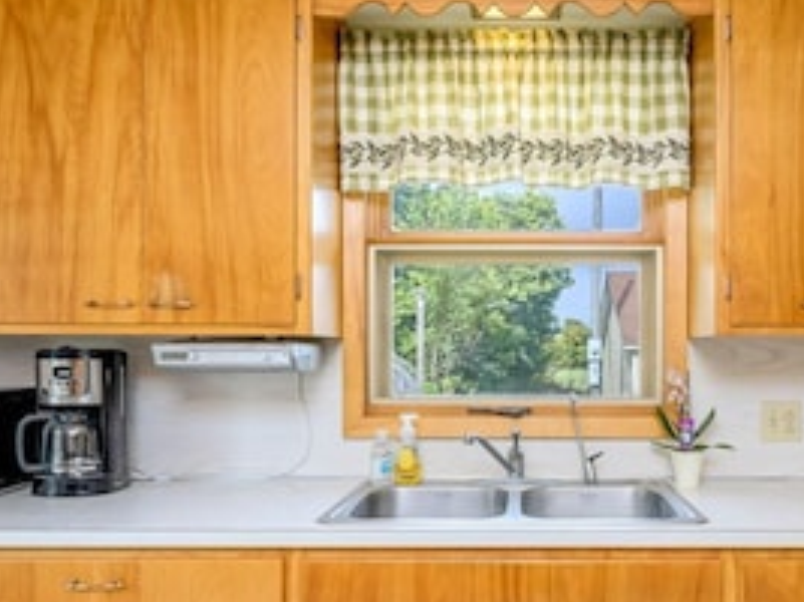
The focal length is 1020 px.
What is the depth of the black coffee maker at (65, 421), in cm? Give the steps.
Edges: (71, 346), (71, 496)
Real span ~ 36.8 cm
Span in the image = 496 - 346 = 150 px
Depth = focal length * real span / span in the image = 1020 * 36.8 / 150 = 250.2 cm
